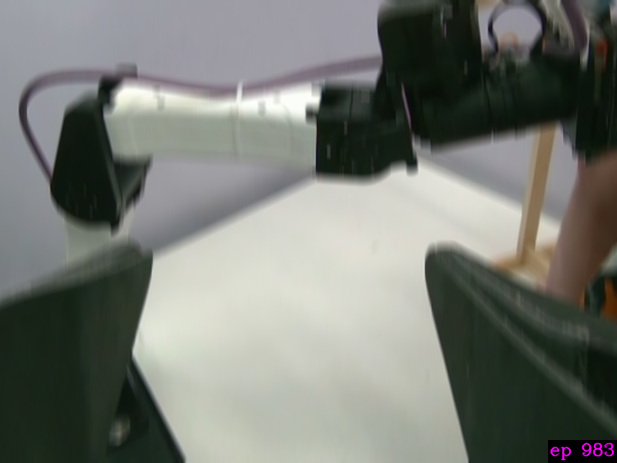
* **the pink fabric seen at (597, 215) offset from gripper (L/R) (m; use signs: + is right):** 0.248
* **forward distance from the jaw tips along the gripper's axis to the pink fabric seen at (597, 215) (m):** 0.154
